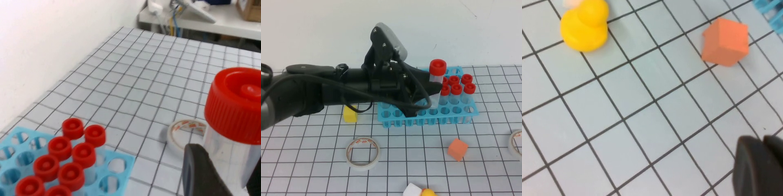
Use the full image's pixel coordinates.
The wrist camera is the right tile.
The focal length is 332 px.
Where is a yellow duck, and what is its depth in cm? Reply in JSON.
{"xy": [584, 25], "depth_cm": 31.3}
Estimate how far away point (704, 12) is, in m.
0.395
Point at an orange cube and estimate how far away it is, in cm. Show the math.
Position in the image: (725, 41)
Edges: (703, 37), (748, 47)
Apparent span = sqrt((748 - 703)^2 + (47 - 37)^2) = 46 px
Actual span: about 5.1 cm
Depth = focal length * actual span / apparent span = 332 * 5.1 / 46 = 36.8 cm
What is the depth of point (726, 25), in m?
0.350
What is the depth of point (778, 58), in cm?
39.9
